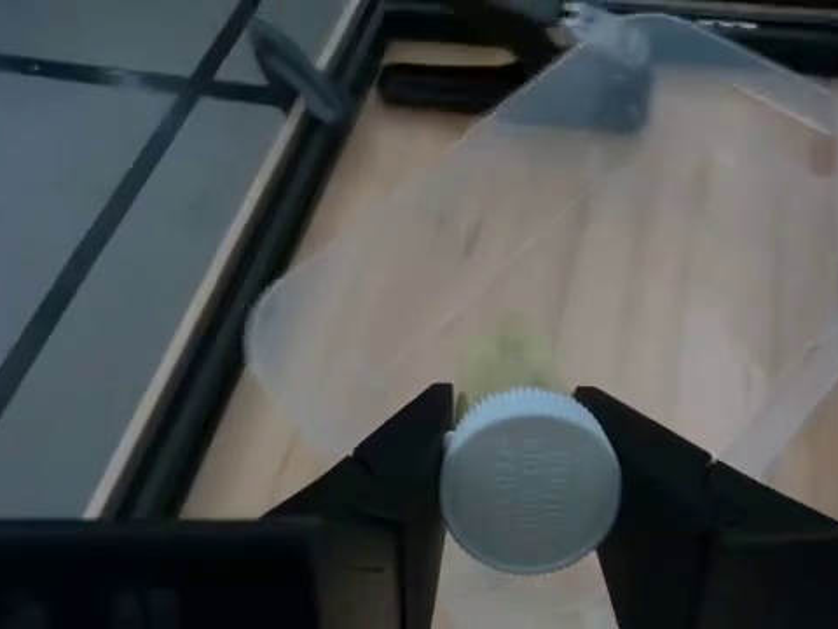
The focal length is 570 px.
The width of the white cap is 2.4 cm.
